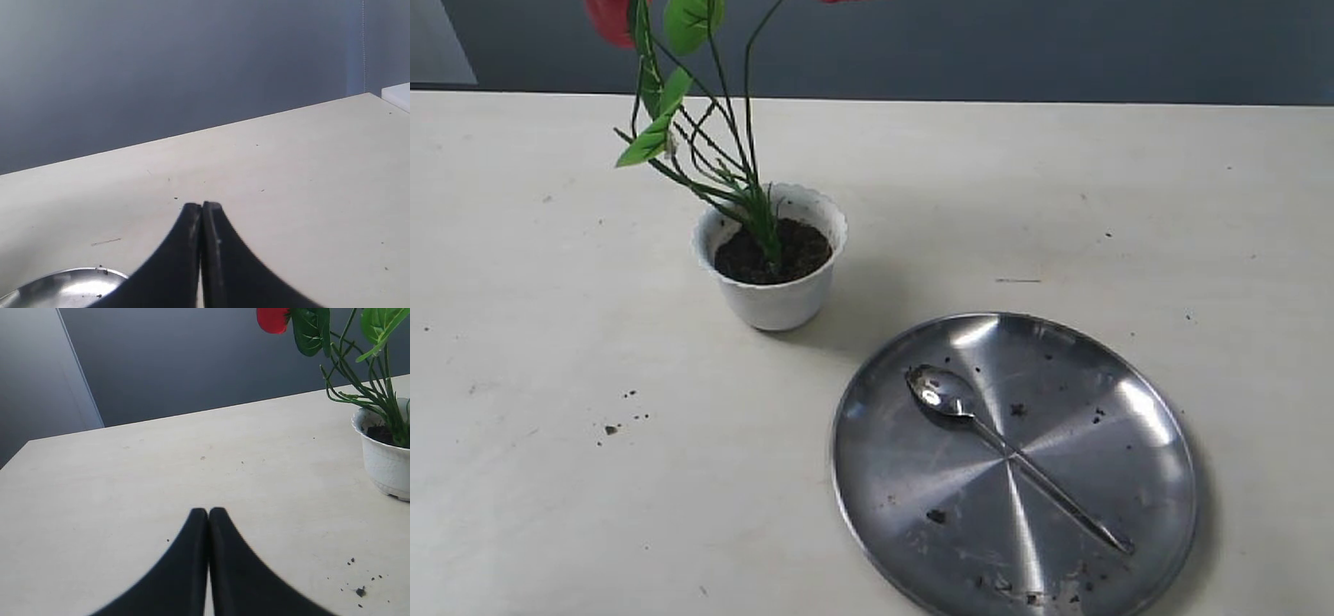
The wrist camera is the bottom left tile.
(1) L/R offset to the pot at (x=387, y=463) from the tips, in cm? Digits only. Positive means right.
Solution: +21.0
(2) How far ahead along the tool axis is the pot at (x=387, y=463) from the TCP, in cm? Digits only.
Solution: 23.7
